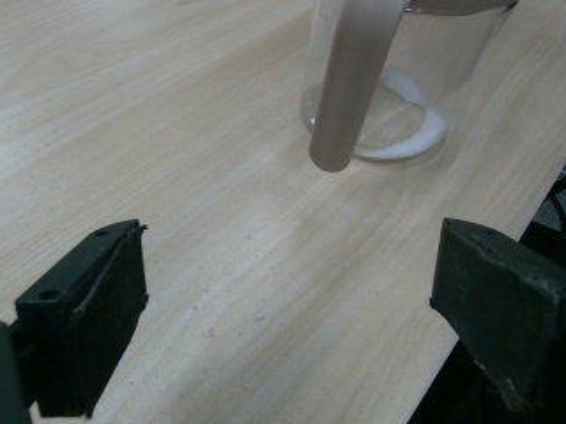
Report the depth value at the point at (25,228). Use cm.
15.3 centimeters

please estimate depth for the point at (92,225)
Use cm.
15.8 centimeters

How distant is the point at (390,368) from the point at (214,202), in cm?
9.7 centimeters

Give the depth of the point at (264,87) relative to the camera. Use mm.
225 millimeters

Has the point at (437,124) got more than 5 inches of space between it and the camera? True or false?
True

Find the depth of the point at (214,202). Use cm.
17.2 centimeters

